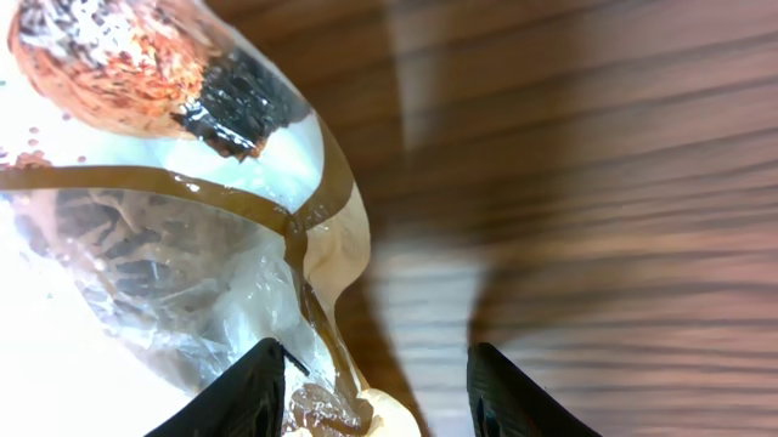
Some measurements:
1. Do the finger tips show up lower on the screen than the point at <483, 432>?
no
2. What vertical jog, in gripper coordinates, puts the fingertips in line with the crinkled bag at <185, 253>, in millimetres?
up 27 millimetres
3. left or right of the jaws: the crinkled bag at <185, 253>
left
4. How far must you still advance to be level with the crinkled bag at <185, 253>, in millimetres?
5 millimetres
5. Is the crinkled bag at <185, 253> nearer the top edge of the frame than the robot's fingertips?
yes
